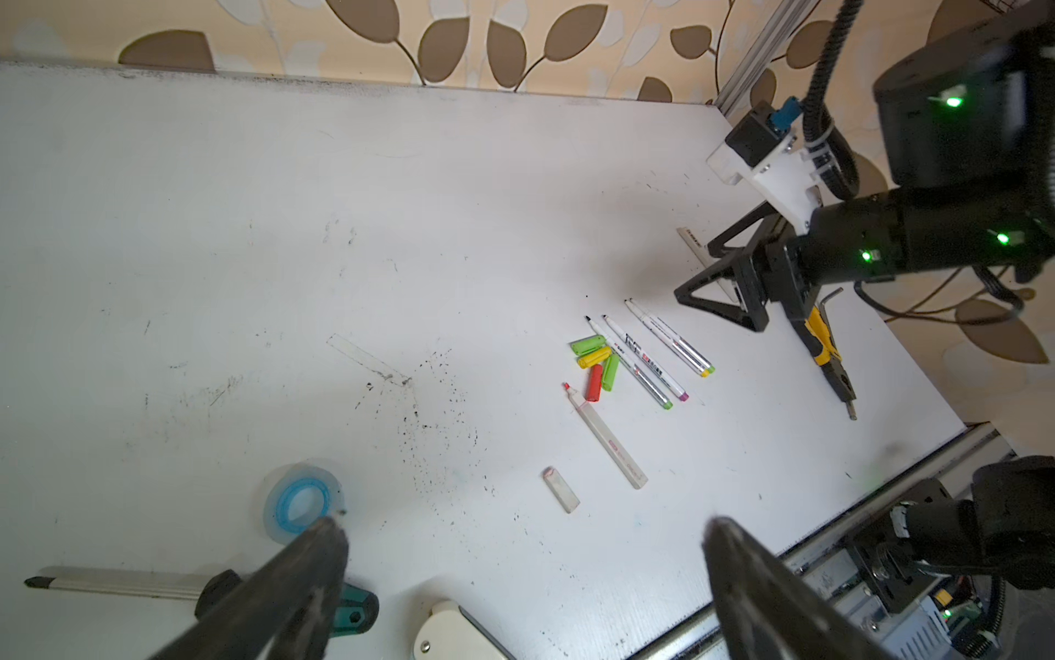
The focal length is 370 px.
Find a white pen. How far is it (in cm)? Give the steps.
Position in the image: (668, 381)
Edges: (603, 316), (686, 399)
Size in the image = √((686 − 603)² + (399 − 316)²) = 117 px
Physical size ≈ 13.2 cm
Distance = focal length × physical size / size in the image = 370 × 13.2 / 117 = 41.7 cm
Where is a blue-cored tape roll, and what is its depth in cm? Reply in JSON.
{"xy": [305, 479], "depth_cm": 28.2}
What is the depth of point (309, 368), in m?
0.336
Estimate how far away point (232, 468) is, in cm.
28.6
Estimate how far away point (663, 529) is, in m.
0.356
